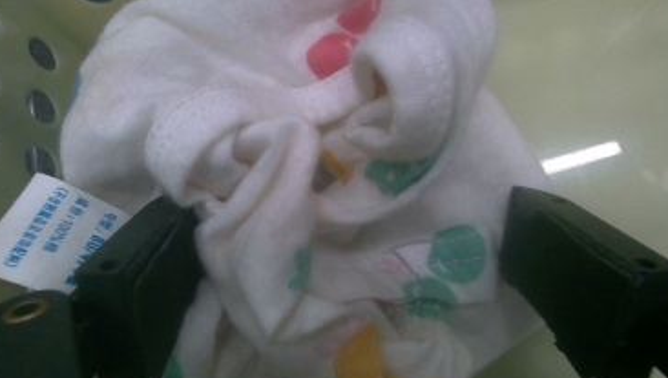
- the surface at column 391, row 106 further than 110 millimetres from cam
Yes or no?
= No.
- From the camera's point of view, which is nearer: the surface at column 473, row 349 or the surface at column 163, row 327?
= surface at column 163, row 327
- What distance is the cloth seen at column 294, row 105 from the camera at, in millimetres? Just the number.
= 72
